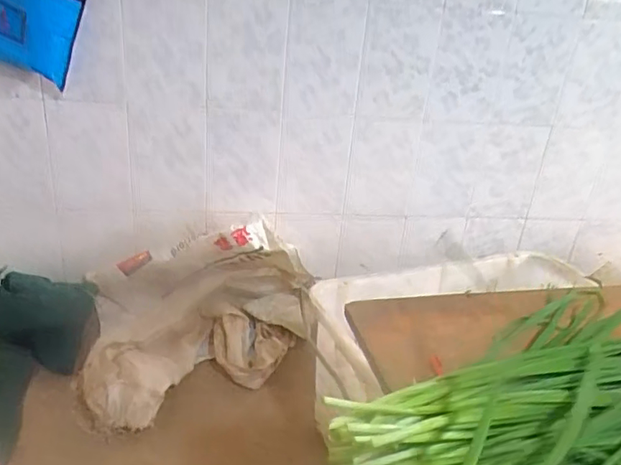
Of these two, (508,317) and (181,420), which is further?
(181,420)

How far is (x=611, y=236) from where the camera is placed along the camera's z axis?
1.759 metres

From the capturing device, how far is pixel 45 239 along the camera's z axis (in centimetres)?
154.0

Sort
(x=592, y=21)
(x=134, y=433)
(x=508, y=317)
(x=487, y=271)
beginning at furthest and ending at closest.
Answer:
(x=592, y=21), (x=487, y=271), (x=134, y=433), (x=508, y=317)

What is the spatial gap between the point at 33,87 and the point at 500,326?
1.300 metres

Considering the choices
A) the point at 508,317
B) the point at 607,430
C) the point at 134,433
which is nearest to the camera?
the point at 607,430

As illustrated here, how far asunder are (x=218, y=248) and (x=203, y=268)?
9.2cm

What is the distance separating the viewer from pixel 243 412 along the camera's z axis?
4.152ft

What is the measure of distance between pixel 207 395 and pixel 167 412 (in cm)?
10.8

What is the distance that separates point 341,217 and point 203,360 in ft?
1.891

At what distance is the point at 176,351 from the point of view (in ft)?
4.405

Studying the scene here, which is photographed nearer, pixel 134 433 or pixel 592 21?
pixel 134 433

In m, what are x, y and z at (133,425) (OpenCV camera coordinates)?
(-0.379, 0.412, 1.143)

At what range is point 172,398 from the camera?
4.199ft

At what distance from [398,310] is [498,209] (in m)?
1.172

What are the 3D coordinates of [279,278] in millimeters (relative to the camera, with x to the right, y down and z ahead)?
(-92, 136, 1574)

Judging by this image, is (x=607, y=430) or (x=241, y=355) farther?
(x=241, y=355)

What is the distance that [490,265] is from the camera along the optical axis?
1303mm

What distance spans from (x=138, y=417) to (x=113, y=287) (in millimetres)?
500

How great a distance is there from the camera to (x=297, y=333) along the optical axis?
152.2cm

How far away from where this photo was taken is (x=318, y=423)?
114.8 cm

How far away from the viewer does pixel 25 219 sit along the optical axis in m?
1.526

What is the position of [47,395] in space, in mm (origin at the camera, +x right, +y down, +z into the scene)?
(-607, 378, 1235)
